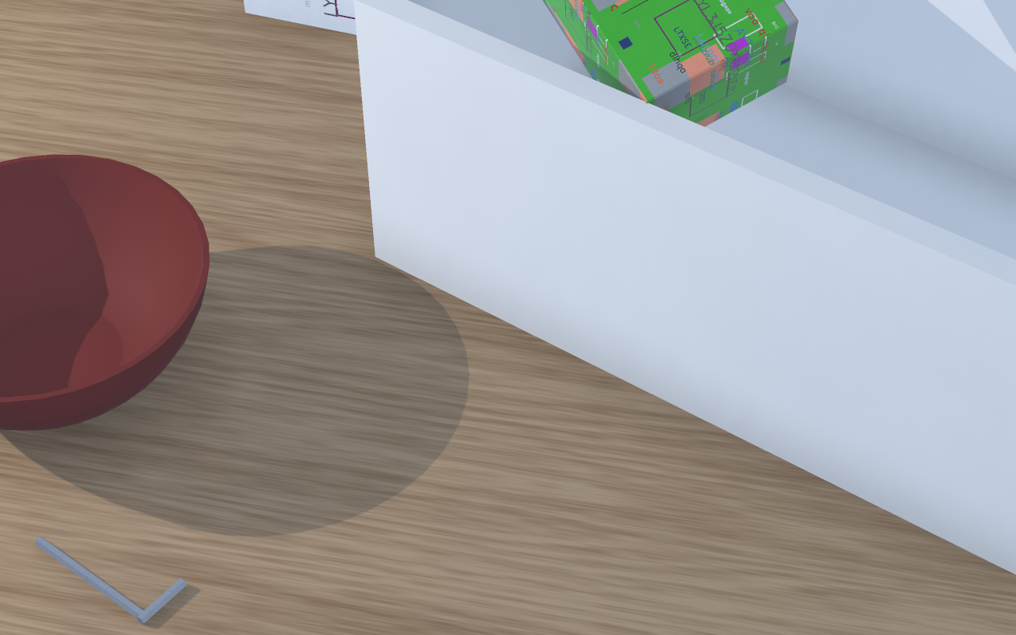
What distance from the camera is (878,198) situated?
3.622 feet

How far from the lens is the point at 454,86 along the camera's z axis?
3.133 ft

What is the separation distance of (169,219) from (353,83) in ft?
0.636

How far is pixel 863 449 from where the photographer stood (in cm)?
93.8

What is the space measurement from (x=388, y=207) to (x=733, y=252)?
216mm

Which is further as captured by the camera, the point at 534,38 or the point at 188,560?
the point at 534,38

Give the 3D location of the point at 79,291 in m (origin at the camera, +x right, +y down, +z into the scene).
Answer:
(-0.224, -0.014, 1.057)

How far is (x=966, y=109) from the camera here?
1104mm

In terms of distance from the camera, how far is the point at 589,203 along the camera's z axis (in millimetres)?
948

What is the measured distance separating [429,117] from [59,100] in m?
0.299

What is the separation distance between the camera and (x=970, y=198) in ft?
3.619

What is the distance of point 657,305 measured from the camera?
96.4 centimetres

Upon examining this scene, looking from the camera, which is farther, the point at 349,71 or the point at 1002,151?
the point at 349,71

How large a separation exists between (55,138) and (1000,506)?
571mm

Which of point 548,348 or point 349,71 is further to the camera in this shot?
point 349,71

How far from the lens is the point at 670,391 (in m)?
0.999

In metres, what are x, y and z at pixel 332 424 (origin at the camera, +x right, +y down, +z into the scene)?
(-0.087, 0.053, 0.998)
